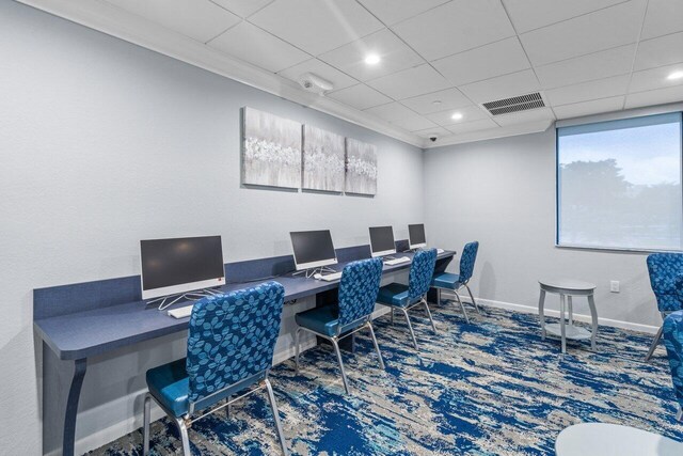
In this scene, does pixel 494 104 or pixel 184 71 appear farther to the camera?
pixel 494 104

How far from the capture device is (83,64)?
1.86m

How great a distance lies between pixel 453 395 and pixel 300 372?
1227 millimetres

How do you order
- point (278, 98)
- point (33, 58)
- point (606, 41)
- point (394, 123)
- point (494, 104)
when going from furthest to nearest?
point (394, 123), point (494, 104), point (278, 98), point (606, 41), point (33, 58)

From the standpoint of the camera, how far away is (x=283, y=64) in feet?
8.66

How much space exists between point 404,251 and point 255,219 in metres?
2.57

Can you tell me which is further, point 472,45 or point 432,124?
point 432,124

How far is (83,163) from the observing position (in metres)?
1.85

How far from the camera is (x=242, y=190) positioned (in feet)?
8.77

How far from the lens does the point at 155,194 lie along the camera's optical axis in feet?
7.04

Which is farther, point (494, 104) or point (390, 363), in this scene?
point (494, 104)

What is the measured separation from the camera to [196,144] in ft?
7.79

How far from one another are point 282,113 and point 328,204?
1.04m

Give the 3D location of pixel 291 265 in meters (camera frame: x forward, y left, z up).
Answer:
(3.08, 0.47, -0.36)

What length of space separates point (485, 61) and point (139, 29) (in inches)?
97.6

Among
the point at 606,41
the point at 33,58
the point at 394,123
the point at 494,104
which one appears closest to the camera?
the point at 33,58

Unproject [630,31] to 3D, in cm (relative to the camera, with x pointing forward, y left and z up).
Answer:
(215, -193, 131)

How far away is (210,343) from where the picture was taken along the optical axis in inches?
55.7

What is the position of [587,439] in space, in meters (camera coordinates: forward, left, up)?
(1.00, -0.76, -0.65)

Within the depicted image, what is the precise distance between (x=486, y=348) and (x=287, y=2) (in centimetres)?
335

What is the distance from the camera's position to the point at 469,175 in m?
4.88

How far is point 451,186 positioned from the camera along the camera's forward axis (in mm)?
5047

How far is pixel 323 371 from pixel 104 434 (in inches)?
59.7
